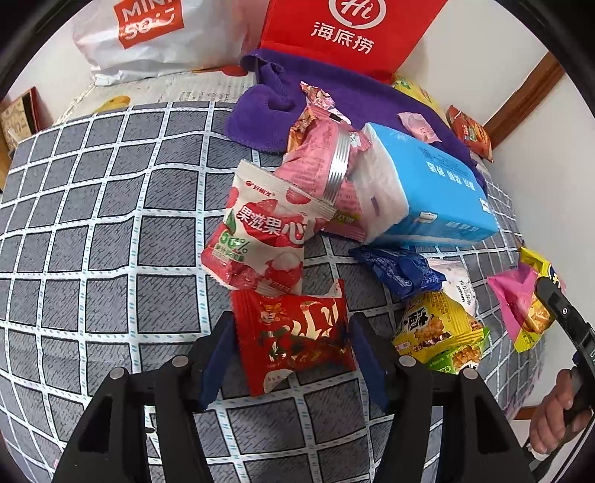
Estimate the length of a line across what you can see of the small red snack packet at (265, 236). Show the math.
True size ~ 4.9 cm
Opposite edges: (223, 218), (303, 252)
Apparent size = sqrt((303 - 223)**2 + (252 - 218)**2) = 87 px
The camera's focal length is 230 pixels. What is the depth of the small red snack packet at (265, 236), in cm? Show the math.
Distance = focal length * true size / apparent size = 230 * 4.9 / 87 = 13.0 cm
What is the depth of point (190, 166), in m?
0.15
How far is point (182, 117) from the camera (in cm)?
16.3
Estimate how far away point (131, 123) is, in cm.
14.3
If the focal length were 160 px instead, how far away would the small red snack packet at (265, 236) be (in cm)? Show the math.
Distance = focal length * true size / apparent size = 160 * 4.9 / 87 = 9.0 cm
